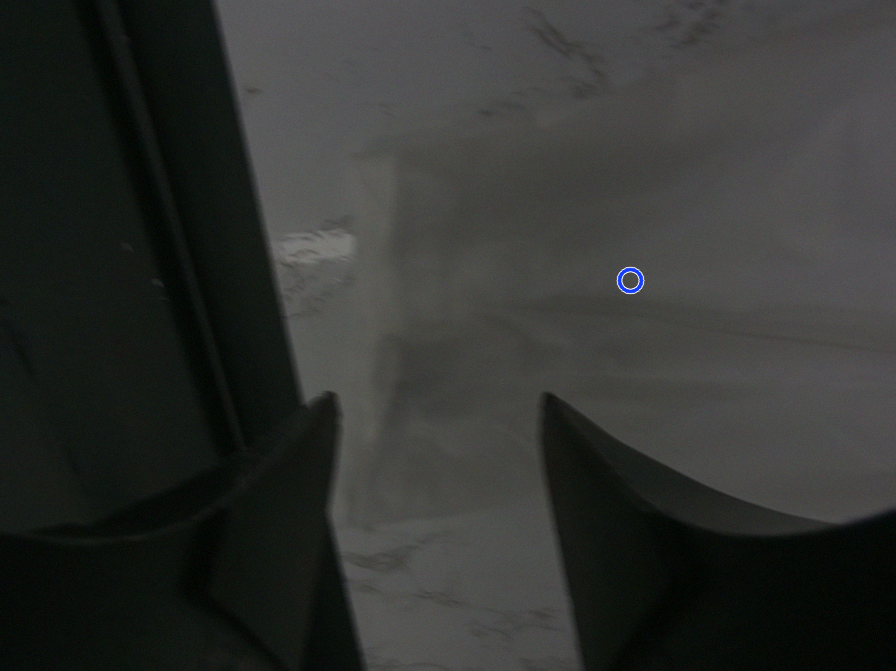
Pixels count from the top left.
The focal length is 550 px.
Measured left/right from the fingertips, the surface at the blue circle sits 3 in right.
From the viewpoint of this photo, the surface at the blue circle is 7 in away.
